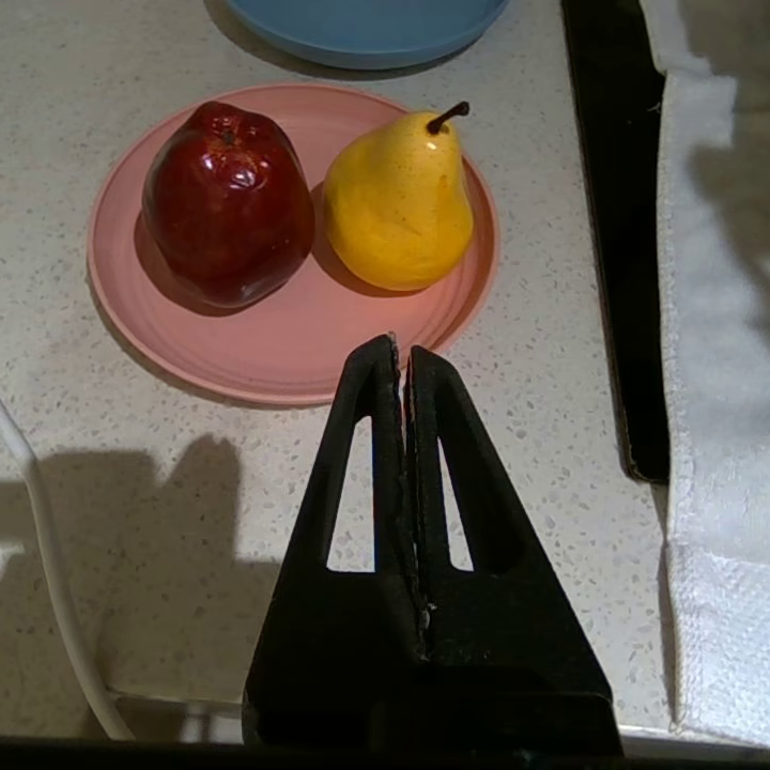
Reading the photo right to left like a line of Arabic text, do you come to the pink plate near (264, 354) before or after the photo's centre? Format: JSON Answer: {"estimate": "after"}
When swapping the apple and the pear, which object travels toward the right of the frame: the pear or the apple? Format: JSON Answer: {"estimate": "the apple"}
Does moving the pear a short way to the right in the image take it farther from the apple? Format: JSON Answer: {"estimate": "yes"}
